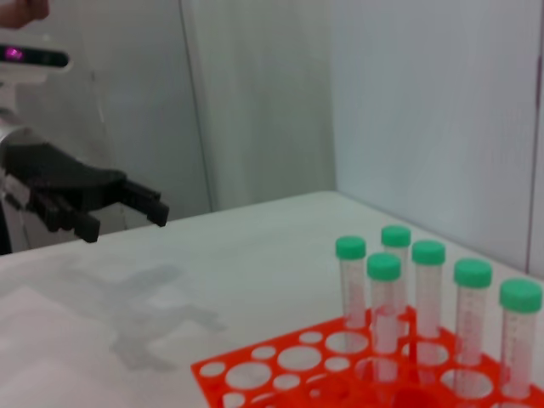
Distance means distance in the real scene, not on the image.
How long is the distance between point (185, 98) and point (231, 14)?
407 millimetres

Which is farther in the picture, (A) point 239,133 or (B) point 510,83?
(A) point 239,133

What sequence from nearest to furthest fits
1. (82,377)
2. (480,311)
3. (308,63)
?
(480,311), (82,377), (308,63)

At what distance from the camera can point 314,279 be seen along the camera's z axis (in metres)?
0.61

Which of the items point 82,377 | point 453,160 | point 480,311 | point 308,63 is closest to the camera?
point 480,311

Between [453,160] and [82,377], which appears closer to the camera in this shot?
[82,377]

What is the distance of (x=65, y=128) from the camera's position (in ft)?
5.13

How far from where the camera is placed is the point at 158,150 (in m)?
1.64

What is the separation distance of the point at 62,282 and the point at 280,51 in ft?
2.17

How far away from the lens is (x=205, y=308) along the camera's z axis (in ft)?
1.86

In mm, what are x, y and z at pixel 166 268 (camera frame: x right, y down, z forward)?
(-147, 83, 680)

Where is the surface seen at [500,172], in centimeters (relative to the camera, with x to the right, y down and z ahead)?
(25.4, -3.8, 59.2)

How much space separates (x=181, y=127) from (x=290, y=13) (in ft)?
2.32

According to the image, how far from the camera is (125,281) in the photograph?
2.135 ft

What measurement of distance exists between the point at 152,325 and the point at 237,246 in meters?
0.22

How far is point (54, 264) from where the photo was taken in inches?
28.45

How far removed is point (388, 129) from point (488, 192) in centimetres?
20.5

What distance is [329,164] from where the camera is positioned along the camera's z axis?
998mm

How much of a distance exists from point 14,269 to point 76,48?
3.194 ft

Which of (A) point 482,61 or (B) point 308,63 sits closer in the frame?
(A) point 482,61

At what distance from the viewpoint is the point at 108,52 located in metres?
1.52

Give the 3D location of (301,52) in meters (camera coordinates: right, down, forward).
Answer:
(0.046, -0.301, 1.014)

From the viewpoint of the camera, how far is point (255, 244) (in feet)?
2.42
